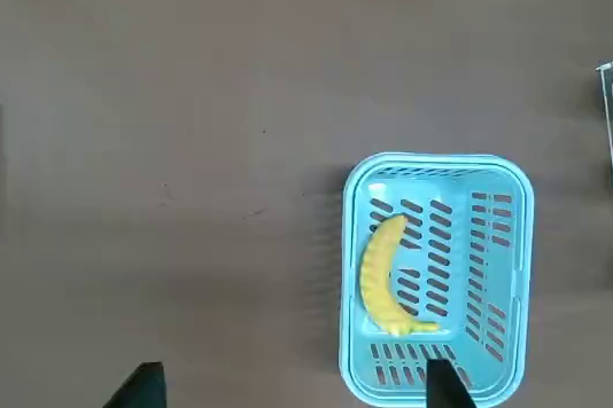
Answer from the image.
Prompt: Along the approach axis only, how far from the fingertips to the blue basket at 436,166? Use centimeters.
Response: 32.1

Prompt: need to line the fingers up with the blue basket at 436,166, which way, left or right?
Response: right

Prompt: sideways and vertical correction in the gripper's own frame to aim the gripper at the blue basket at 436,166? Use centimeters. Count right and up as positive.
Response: [12.6, 6.2]

